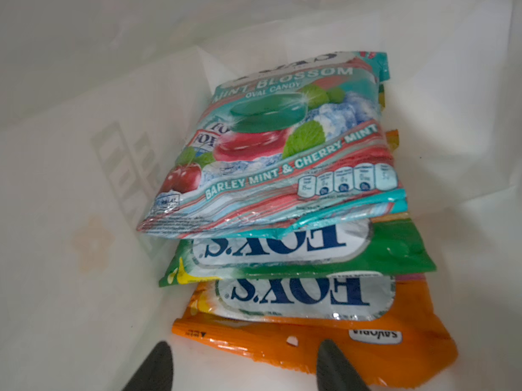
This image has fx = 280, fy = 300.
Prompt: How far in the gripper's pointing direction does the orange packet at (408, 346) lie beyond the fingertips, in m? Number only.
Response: 0.026

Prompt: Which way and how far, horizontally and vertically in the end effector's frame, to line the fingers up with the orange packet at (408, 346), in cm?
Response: right 7.8; down 3.2

